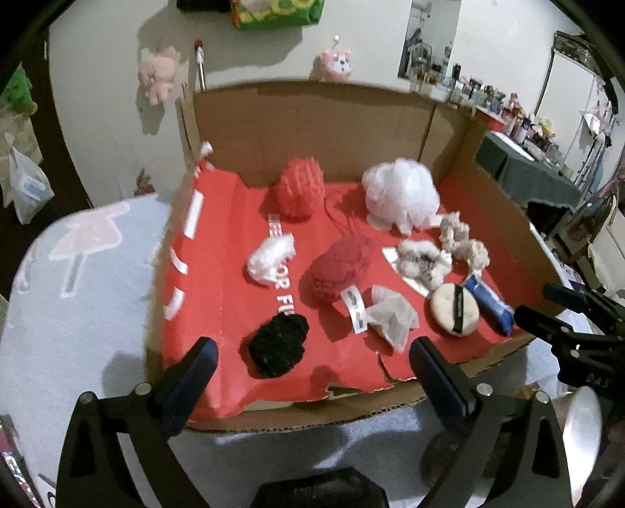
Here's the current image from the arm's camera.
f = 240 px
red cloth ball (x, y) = [340, 266]
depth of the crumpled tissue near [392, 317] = 17.2 cm.
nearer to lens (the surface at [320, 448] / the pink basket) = Not found.
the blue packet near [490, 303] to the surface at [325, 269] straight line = 17.4 cm.
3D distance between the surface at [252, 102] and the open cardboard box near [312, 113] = 6.7 cm.
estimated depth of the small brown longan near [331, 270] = Not visible.
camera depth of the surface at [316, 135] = 24.4 cm.
